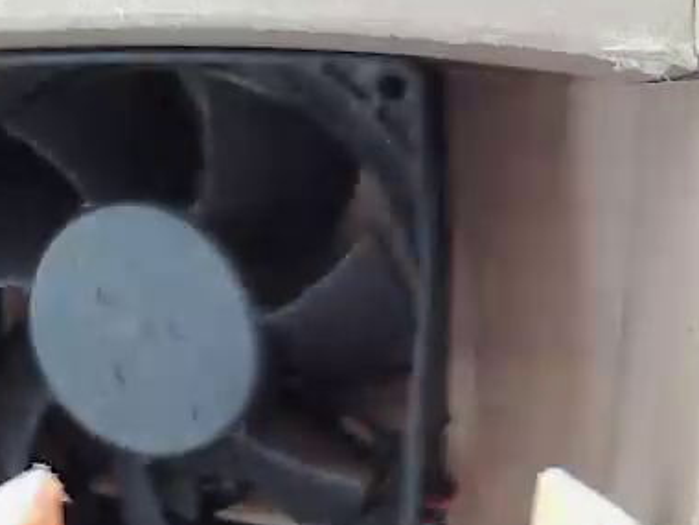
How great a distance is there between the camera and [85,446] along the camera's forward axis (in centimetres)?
17.0

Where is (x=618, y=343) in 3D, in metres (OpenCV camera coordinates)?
(0.048, 0.014, 0.175)

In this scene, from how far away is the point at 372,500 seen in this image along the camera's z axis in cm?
15.7

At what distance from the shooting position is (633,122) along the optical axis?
6.70 inches

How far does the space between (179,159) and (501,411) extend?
76mm

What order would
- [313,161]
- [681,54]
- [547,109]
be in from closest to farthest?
[681,54] → [313,161] → [547,109]

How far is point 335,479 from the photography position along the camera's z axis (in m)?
0.154

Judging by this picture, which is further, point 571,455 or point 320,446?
point 571,455

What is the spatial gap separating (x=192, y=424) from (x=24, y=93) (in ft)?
0.193

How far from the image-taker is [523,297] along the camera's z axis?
7.14 inches

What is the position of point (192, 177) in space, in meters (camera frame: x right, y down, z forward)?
(-0.024, -0.013, 0.154)

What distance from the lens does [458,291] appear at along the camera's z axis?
0.184 metres

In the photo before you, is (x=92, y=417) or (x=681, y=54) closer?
(x=681, y=54)

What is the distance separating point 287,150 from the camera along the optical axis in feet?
0.492

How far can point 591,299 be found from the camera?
0.178 m

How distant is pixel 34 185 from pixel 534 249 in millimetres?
88

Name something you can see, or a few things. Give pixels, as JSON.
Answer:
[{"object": "cooling fan", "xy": [146, 326]}]

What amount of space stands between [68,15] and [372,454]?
8.8 cm
